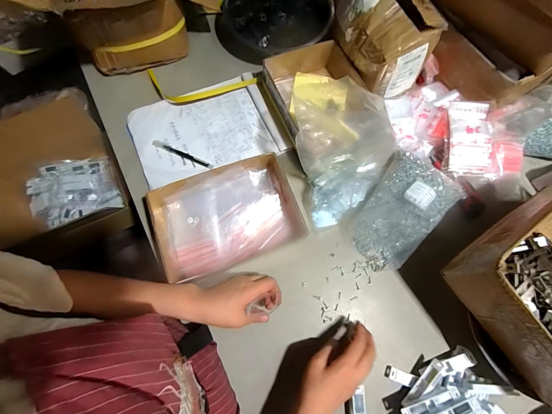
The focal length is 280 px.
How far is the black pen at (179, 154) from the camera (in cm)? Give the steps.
Opposite edges: (152, 141), (212, 167)
Actual span across the view ≈ 13.6 cm
Apparent span = √((212 − 152)² + (167 − 141)²) = 65 px
Distance = focal length × actual span ÷ apparent span = 280 × 13.6 ÷ 65 = 58.6 cm
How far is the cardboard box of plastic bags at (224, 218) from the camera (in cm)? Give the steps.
Opposite edges: (154, 243), (293, 194)
Actual span across the view ≈ 28.0 cm
Apparent span = √((293 − 154)² + (243 − 194)²) = 147 px
Distance = focal length × actual span ÷ apparent span = 280 × 28.0 ÷ 147 = 53.3 cm
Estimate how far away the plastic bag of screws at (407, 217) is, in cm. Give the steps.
Opposite edges: (437, 168), (360, 253)
Actual span across the view ≈ 21.9 cm
Apparent span = √((437 − 360)² + (253 − 168)²) = 115 px
Distance = focal length × actual span ÷ apparent span = 280 × 21.9 ÷ 115 = 53.3 cm
